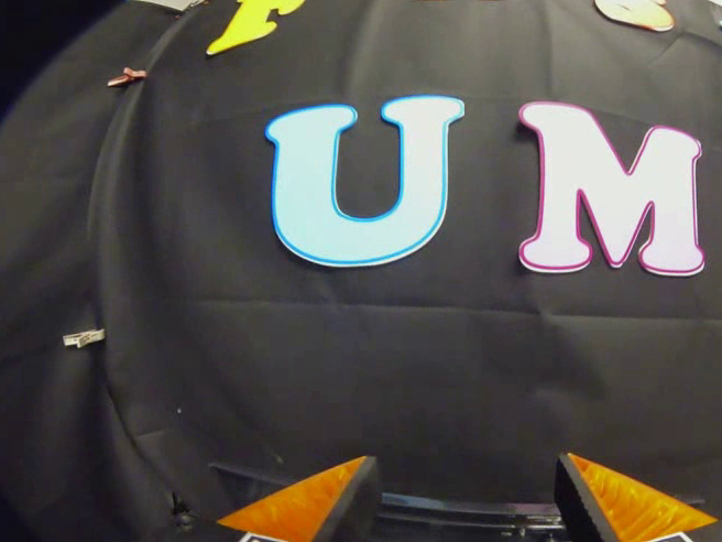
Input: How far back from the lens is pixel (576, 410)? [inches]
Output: 18.4 inches
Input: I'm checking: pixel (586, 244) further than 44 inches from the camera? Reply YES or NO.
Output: NO
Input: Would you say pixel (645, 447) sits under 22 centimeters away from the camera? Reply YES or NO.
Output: NO
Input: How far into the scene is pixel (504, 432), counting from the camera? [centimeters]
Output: 49.9 centimeters
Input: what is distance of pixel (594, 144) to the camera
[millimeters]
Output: 452 millimeters
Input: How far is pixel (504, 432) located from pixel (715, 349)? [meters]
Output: 0.440 meters
